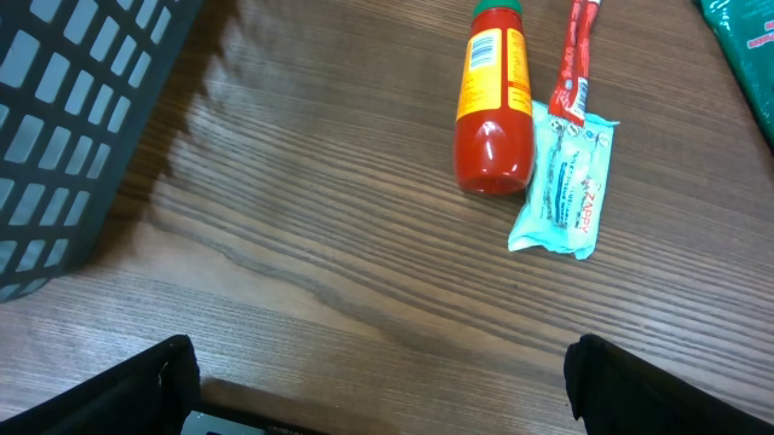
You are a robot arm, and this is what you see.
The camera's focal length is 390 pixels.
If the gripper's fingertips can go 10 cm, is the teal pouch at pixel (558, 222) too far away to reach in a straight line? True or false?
True
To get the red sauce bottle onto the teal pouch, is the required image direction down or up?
Down
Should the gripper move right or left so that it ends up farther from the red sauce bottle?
Left
